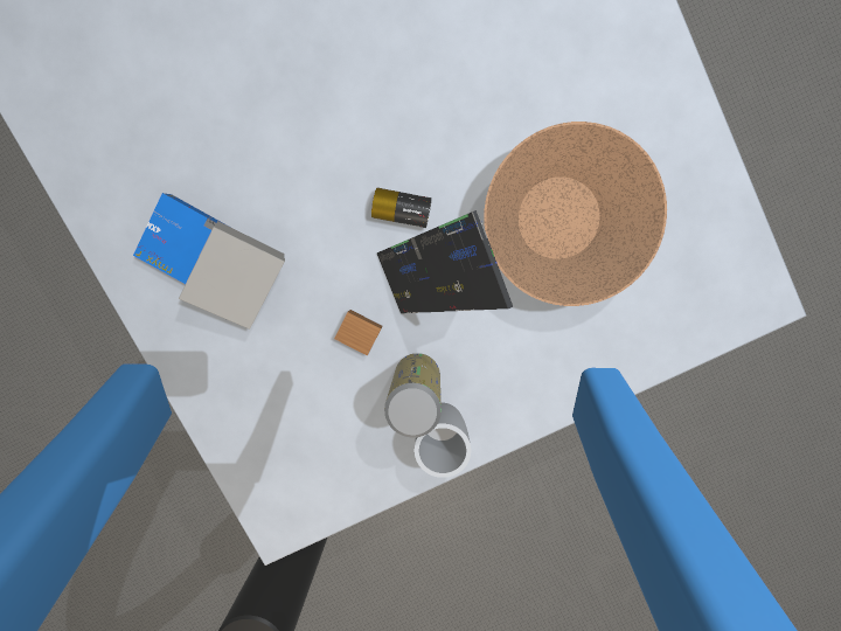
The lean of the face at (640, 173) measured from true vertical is 30°.
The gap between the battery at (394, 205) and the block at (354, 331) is 4.2 inches.
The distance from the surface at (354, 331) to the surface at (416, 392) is 5.5 inches.
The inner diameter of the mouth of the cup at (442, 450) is 1.9 inches.
